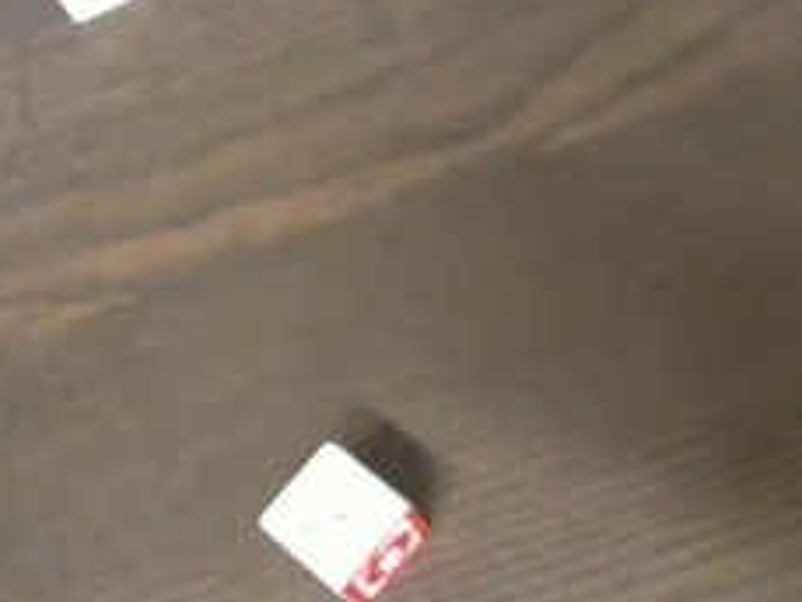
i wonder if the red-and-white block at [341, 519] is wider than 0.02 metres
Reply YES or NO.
YES
